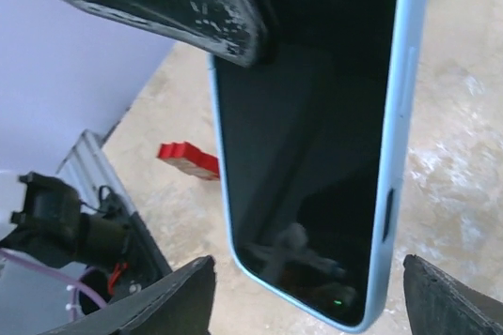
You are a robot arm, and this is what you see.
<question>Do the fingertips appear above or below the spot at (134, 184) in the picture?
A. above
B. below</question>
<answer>B</answer>
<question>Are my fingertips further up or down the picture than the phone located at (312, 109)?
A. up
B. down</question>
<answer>B</answer>
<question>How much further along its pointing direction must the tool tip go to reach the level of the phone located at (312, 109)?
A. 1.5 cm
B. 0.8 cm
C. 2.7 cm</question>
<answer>C</answer>
